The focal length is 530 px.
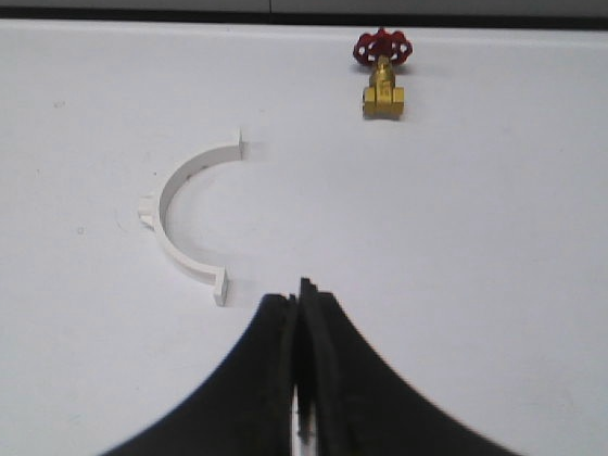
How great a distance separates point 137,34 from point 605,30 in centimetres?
46.6

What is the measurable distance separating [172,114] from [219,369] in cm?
41.9

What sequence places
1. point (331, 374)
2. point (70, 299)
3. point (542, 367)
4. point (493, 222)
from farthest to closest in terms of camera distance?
point (493, 222), point (70, 299), point (542, 367), point (331, 374)

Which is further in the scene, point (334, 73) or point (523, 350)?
point (334, 73)

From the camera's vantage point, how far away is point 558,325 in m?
0.37

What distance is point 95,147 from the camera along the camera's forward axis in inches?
17.89

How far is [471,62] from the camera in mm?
504

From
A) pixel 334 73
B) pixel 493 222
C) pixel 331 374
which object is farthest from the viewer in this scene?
pixel 334 73

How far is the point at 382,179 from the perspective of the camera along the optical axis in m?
0.44

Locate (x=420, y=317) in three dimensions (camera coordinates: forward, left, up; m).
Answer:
(0.375, -0.081, -0.062)

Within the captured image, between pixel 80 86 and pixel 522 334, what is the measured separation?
0.43 m

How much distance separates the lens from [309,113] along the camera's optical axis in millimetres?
474

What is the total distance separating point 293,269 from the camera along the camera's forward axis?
395mm

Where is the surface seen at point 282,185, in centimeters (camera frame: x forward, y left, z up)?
(43.4, 1.7, 3.5)

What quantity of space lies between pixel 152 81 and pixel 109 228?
0.523 ft

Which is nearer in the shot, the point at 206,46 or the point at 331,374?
the point at 331,374

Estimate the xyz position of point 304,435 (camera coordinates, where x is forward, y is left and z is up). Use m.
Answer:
(0.113, 0.000, -0.043)

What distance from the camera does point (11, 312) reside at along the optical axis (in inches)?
14.93

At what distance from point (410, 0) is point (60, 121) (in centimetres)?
34.6

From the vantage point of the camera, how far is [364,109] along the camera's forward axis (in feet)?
1.52

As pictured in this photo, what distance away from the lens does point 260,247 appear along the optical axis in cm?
40.5

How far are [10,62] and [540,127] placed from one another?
1.619 ft
